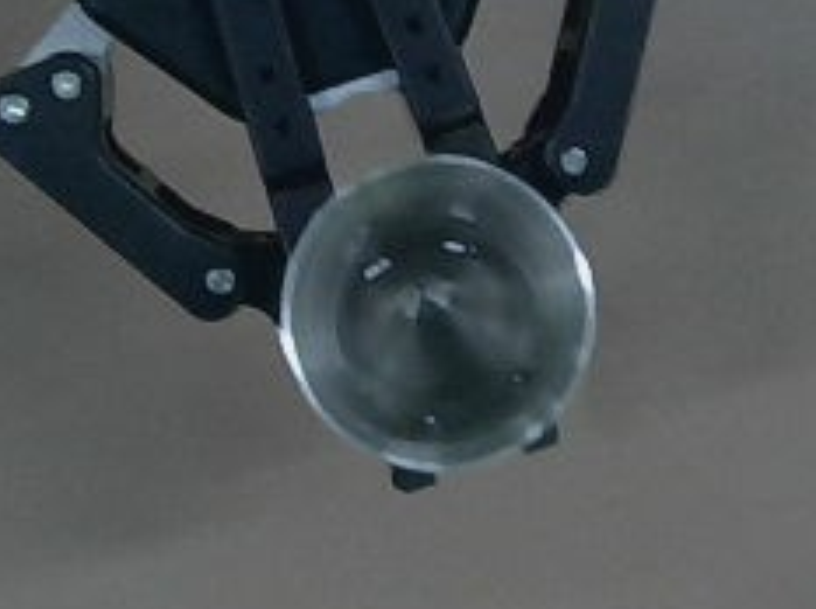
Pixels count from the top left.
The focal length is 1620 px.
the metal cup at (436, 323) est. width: 50mm
